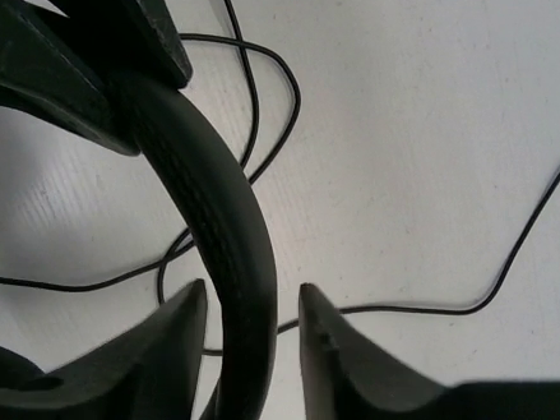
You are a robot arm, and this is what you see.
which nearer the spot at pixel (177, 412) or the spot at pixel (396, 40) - The spot at pixel (177, 412).
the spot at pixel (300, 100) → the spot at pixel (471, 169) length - 0.124 m.
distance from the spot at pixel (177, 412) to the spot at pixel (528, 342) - 0.330 m.
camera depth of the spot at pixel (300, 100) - 0.290 m.
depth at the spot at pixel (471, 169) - 0.327 m.
